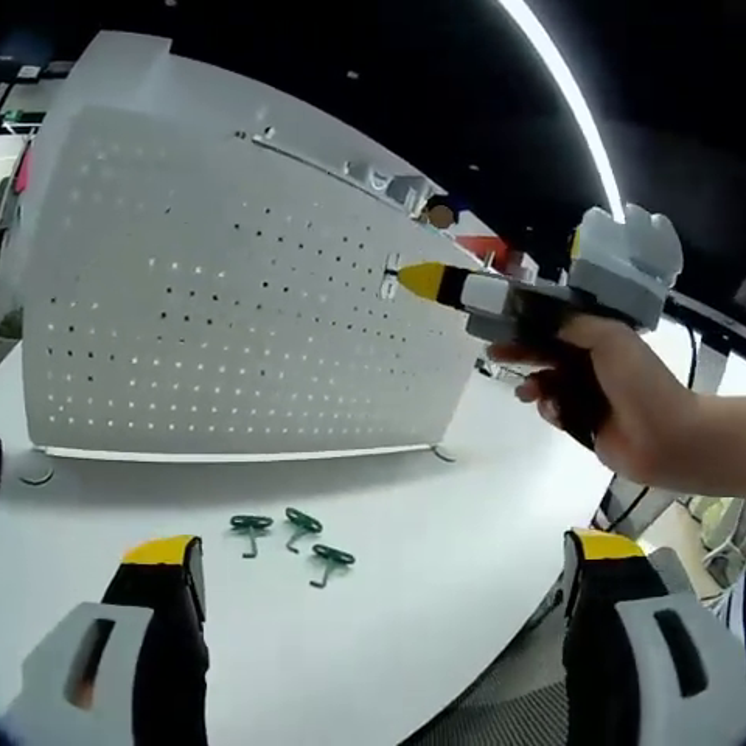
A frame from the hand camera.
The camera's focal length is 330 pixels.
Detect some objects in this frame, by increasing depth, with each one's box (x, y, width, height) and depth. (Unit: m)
1. white pegboard: [23, 107, 457, 347], 0.281 m
2. green hook: [311, 544, 45, 45], 0.293 m
3. green hook: [230, 514, 44, 44], 0.296 m
4. green hook: [286, 508, 37, 45], 0.328 m

